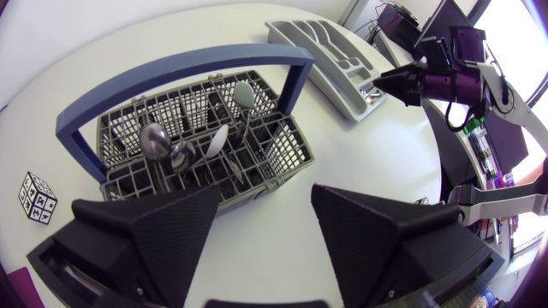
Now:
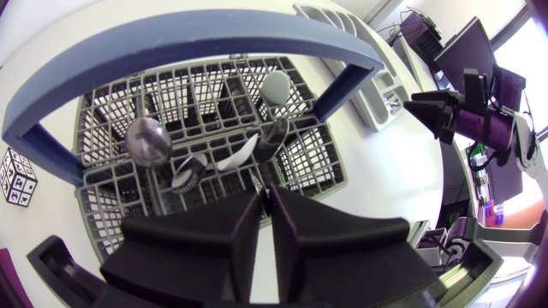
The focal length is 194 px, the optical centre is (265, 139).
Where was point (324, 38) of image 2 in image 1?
[250, 53]
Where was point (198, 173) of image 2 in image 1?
[189, 158]
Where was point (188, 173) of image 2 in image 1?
[182, 157]
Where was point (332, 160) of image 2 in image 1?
[300, 144]
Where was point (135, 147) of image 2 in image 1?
[146, 146]
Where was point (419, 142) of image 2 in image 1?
[406, 127]
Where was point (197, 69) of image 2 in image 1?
[185, 91]
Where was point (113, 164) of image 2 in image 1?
[129, 163]
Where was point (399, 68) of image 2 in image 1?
[377, 61]
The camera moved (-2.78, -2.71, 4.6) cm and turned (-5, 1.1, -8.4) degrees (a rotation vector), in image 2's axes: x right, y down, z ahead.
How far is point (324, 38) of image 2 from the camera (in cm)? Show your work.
Same point in image 1: (250, 53)
Lens distortion: too large to triangulate
Depth by eye ≈ 7.1 cm
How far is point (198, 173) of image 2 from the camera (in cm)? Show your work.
Same point in image 1: (189, 158)
Lens distortion: small
Corrected for the turn = (189, 158) rotated by (5, -1.1, 8.4) degrees = (184, 130)
Shift in y = 130 - 173 = -43 px
Pixels from centre = 130 - 139 = -9 px
Depth = (focal length * move down - pixels from centre * move ahead) / shift = (194 * (-2.71) - (-9) * 4.6) / (-43) = (-525.74 - (-41.4)) / (-43) = -484.34 / (-43) = 11.3 cm
